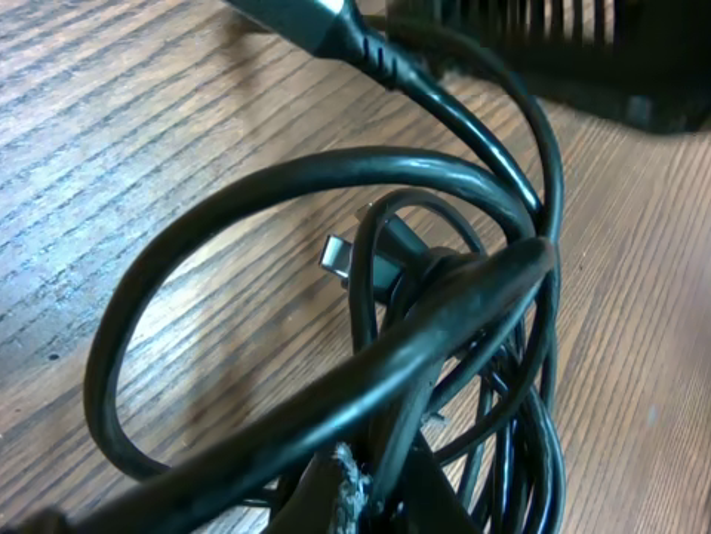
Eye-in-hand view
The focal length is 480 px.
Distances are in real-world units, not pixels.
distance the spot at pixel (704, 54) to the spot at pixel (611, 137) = 278 mm
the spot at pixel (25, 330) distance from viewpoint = 143 mm
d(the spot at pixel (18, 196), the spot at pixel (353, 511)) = 141 mm
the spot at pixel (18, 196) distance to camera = 148 mm
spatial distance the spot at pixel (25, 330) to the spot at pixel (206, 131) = 87 mm
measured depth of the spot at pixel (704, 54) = 85 mm
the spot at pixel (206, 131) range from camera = 180 mm
